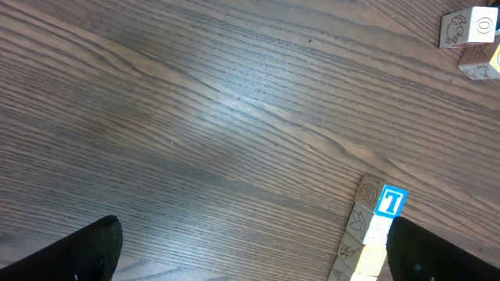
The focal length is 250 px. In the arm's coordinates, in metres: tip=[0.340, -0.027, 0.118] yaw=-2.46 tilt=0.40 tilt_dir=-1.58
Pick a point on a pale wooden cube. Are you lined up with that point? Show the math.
Pale wooden cube: pixel (363, 257)
Where the gripper would land: (210, 158)
Gap right in the image ~ 0.140 m
Gap up in the image ~ -0.097 m
Image right, in the arm's axes = (cos(yaw), sin(yaw)) = (cos(-2.46), sin(-2.46)) = (-0.777, -0.630)
Image up, in the arm's axes = (-sin(yaw), cos(yaw)) = (0.630, -0.777)
Move = gap right * image right + gap up * image up = 0.140 * (-0.777, -0.630) + (-0.097) * (0.630, -0.777) = (-0.170, -0.013) m
Target = tip + move = (0.340, -0.027) + (-0.170, -0.013) = (0.170, -0.040) m
Distance to move = sqrt((-0.170)**2 + (-0.013)**2) = 0.170 m
Lined up (within 0.02 m)? 0.170 >= 0.02, so no
